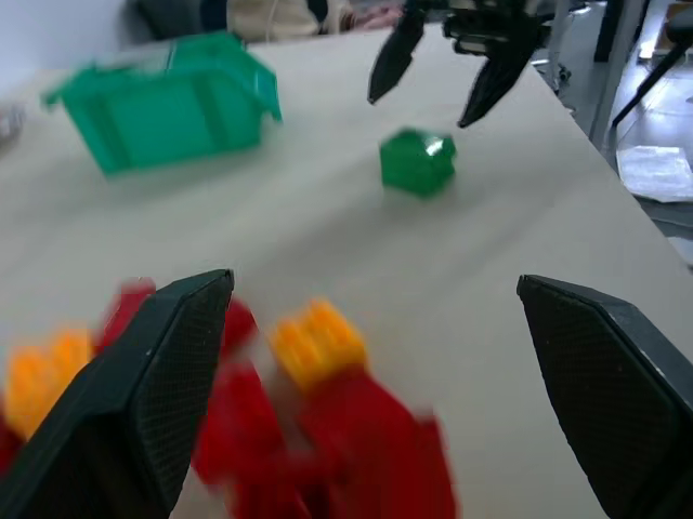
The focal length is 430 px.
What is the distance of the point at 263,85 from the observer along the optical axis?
1.406ft

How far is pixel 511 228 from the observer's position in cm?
26.1

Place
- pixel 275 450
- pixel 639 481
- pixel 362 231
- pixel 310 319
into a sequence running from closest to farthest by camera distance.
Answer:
pixel 639 481
pixel 275 450
pixel 310 319
pixel 362 231

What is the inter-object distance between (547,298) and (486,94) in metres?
0.228

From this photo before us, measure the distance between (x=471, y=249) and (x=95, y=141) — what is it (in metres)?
0.348

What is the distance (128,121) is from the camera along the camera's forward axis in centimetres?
38.1

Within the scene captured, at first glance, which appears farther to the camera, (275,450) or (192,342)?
(275,450)

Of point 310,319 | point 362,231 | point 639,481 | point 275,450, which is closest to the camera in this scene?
point 639,481

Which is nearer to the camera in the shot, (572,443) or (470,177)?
(572,443)

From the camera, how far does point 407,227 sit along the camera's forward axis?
0.278 m

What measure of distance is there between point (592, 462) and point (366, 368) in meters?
0.117

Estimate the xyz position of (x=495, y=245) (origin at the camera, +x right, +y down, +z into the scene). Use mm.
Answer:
(87, -9, 250)

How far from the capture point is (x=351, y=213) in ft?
0.994

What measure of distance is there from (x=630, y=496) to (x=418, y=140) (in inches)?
11.14

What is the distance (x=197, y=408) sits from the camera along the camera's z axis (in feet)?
0.253

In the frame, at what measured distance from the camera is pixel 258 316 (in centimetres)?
22.7

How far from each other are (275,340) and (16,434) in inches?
4.33

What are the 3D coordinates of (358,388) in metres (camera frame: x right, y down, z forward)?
(0.005, 0.050, 0.168)

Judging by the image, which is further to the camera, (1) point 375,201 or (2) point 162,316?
(1) point 375,201

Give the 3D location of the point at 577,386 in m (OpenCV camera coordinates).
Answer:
(0.042, 0.023, 0.077)

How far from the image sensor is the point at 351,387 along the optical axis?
0.170 meters

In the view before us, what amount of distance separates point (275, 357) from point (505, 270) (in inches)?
5.08

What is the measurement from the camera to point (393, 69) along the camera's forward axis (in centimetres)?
31.7
